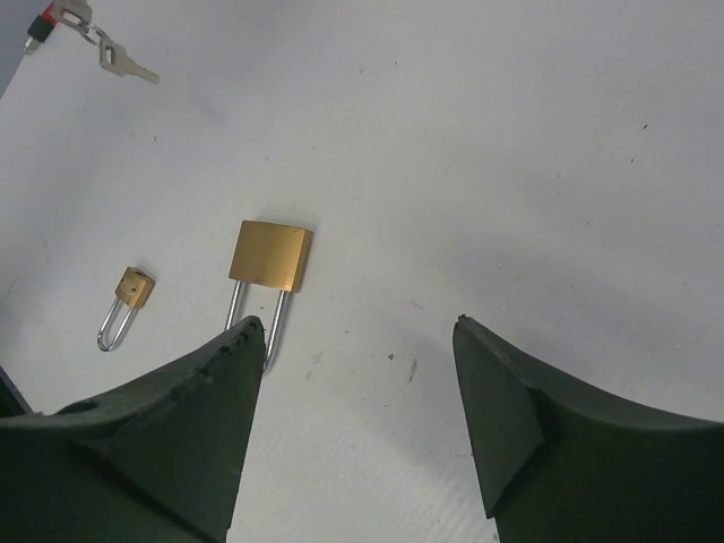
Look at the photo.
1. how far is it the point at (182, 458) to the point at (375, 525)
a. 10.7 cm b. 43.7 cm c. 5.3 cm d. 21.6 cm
d.
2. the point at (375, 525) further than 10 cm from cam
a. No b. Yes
b.
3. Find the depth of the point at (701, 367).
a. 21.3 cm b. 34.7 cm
a.
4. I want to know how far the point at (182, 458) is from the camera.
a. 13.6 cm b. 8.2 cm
b.
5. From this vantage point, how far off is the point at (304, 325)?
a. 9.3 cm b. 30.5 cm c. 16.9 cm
b.
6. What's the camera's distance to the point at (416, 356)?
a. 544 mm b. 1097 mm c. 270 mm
c.
